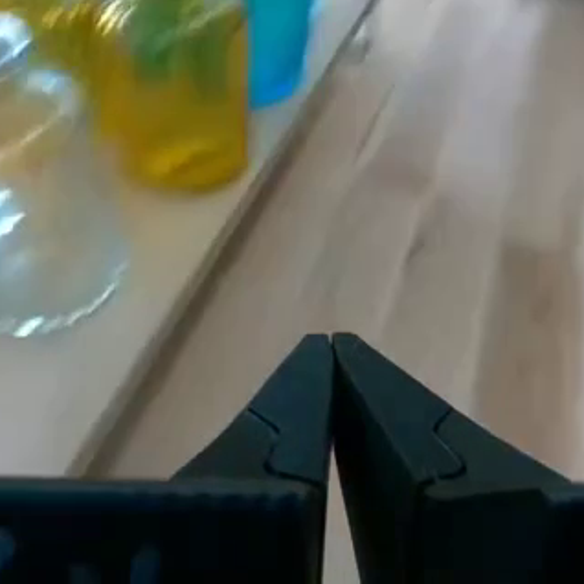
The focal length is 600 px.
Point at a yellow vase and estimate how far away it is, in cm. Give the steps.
Location: (173, 43)
Opposite edges: (98, 61), (247, 61)
Size in pixels = 247 - 98 = 149 px
Real size ≈ 5.9 cm
Depth = focal length · real size / size in pixels = 600 · 5.9 / 149 = 23.8 cm
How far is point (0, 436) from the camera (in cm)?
18.7
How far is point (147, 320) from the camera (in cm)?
21.9
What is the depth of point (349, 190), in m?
0.34
